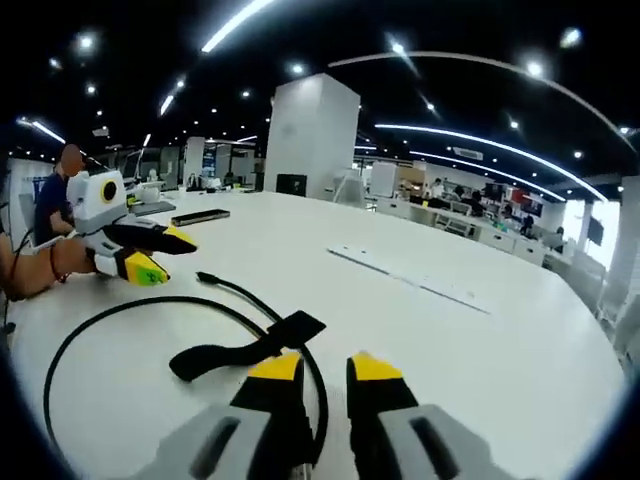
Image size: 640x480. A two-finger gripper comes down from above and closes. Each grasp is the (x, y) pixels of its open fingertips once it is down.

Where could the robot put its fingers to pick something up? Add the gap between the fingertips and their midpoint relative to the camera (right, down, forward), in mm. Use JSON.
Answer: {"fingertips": [[211, 403], [217, 336]], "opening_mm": 63, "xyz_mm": [-76, 77, 118]}

